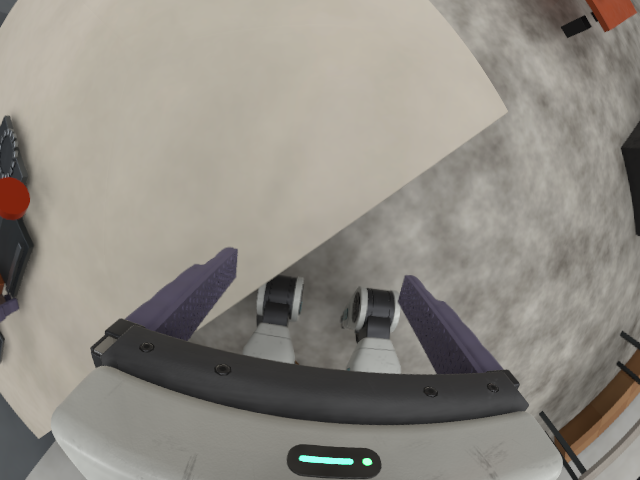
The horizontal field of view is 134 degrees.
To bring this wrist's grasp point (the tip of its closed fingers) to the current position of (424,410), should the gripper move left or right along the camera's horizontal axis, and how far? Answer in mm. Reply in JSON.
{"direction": "right", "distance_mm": 27}

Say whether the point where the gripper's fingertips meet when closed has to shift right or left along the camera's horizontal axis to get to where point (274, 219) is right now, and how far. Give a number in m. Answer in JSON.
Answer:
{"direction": "left", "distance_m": 0.044}

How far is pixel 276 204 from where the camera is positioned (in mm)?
261

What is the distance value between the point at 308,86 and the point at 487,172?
1.06m

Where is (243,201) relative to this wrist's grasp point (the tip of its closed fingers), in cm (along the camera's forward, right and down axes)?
(5.4, -7.5, -6.6)

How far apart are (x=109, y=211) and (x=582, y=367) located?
2783mm

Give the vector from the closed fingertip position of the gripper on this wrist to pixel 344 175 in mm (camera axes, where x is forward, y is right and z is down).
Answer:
(48, 23, -89)

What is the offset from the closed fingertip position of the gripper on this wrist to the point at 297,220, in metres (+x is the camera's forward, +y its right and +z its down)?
(0.058, -0.022, -0.047)

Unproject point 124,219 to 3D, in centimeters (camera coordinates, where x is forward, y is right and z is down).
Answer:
(26.6, -23.0, -2.4)

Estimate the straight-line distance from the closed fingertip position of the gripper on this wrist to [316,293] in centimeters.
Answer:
94.1

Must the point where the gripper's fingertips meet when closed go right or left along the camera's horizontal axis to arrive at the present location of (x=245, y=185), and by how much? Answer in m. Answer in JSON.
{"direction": "left", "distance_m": 0.073}

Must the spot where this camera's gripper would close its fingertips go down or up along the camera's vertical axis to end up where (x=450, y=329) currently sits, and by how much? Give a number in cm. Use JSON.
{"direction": "down", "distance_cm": 1.9}

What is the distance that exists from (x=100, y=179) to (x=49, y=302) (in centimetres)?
27.4

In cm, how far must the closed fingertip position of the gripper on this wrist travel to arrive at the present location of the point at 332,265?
89.5

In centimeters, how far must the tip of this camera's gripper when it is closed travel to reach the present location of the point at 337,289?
93.5

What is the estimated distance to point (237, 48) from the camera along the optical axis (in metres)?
0.22

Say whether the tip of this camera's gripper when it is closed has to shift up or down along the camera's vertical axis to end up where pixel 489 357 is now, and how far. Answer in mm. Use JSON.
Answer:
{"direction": "down", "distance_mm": 26}

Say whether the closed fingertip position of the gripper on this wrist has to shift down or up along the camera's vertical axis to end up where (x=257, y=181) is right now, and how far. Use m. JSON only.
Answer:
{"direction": "up", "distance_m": 0.084}

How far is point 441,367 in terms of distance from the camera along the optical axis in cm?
12.0

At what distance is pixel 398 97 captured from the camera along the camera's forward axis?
234mm
